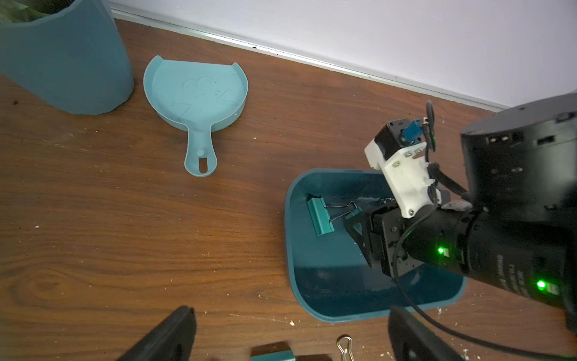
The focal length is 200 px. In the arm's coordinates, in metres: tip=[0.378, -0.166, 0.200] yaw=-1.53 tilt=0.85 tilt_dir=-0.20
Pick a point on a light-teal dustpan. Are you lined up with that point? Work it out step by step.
Light-teal dustpan: pixel (195, 93)
Spot straight below the gripper: (250, 285)
Offset right in the image ~ -0.103 m
Offset up in the image ~ 0.258 m
Image right, in the arm's axes = (cos(yaw), sin(yaw)) = (cos(-1.53), sin(-1.53)) = (0.041, -0.999)
Image up, in the arm's axes = (-sin(yaw), cos(yaw)) = (0.999, 0.041)
Move = offset right * image right + offset up * image up = -0.103 * (0.041, -0.999) + 0.258 * (0.999, 0.041) = (0.254, 0.113) m
Goal = tip + move = (0.378, -0.166) + (0.254, 0.113) = (0.632, -0.053) m
Distance to move = sqrt(0.254**2 + 0.113**2) = 0.278 m
Lined up (within 0.02 m)? 0.278 >= 0.02, so no
